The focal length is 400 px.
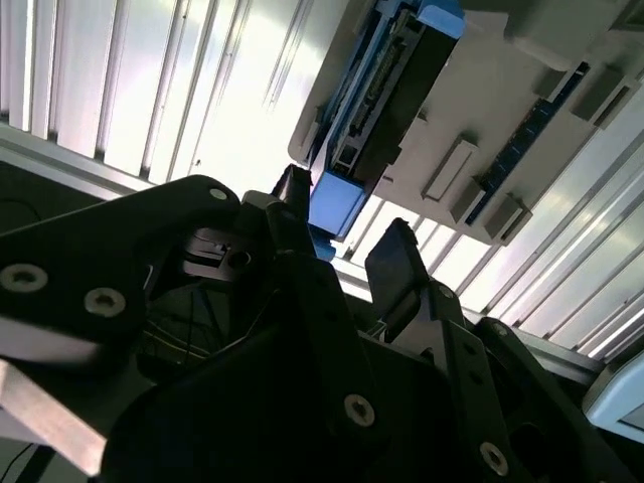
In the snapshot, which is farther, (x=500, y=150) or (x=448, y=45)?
(x=500, y=150)

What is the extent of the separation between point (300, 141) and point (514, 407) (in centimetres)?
26.2

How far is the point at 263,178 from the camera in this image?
0.349 meters

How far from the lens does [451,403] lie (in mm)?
78

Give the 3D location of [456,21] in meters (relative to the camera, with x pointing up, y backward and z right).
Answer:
(0.074, -0.134, 0.046)

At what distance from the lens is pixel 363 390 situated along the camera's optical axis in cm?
6.7

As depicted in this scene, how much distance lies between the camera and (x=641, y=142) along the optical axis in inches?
12.44

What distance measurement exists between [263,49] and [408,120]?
0.179 m

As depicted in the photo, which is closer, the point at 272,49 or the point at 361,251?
the point at 272,49

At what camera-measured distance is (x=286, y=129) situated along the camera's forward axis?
325 millimetres

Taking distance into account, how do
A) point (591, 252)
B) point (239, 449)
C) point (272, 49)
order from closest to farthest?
point (239, 449) → point (272, 49) → point (591, 252)

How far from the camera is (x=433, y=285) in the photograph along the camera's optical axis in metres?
0.124

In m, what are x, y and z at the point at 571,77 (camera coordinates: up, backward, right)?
(0.109, -0.267, 0.170)

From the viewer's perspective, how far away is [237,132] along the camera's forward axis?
329mm

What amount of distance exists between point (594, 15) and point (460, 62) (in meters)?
0.143

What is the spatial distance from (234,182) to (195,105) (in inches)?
2.81

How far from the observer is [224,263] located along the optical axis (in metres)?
0.108

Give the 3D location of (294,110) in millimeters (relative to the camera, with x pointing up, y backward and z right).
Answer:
(103, -316, -20)

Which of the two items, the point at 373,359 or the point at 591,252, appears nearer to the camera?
the point at 373,359

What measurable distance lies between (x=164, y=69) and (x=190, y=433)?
0.311 m

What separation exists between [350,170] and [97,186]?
28.1cm

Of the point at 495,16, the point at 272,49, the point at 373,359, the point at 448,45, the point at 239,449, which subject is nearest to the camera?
the point at 239,449

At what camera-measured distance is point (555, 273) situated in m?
0.385
